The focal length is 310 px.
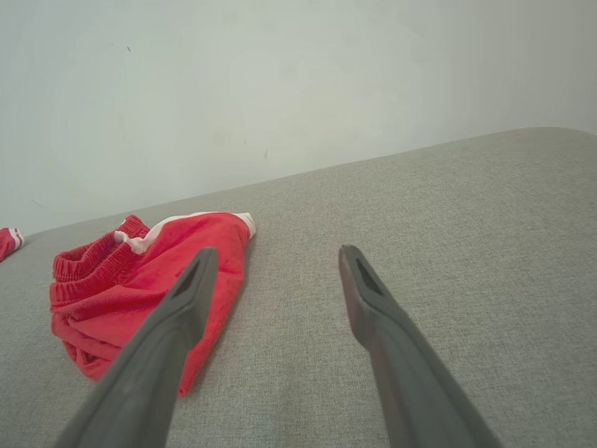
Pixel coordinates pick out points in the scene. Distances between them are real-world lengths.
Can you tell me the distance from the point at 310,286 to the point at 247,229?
0.092m

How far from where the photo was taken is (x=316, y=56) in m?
0.546

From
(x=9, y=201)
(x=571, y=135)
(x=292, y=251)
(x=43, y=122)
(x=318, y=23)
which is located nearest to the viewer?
(x=292, y=251)

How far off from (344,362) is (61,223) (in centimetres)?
82.6

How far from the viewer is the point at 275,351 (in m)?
0.202

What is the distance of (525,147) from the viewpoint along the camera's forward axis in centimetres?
37.9

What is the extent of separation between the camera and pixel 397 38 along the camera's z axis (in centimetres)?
52.8

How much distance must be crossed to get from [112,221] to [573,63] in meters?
0.812

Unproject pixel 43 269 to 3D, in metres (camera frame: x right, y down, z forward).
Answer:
(-0.335, 0.059, 0.378)

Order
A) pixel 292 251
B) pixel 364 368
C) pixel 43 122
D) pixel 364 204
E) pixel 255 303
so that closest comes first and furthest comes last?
pixel 364 368, pixel 255 303, pixel 292 251, pixel 364 204, pixel 43 122

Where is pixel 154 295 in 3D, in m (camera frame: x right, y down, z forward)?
(-0.110, 0.054, 0.224)

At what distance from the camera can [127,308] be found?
0.225 metres

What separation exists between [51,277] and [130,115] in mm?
380

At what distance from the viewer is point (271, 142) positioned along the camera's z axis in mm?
616

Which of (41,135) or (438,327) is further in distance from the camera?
(41,135)

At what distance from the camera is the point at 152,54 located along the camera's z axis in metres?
0.557

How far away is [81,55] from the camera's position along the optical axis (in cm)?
56.3

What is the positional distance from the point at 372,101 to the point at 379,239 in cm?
38.7

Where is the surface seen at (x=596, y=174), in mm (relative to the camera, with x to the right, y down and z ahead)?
(289, -48, 295)

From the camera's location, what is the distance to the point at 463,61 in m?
0.536

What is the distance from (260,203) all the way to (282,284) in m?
0.167

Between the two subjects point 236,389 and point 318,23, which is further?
point 318,23

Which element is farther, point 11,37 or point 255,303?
point 11,37
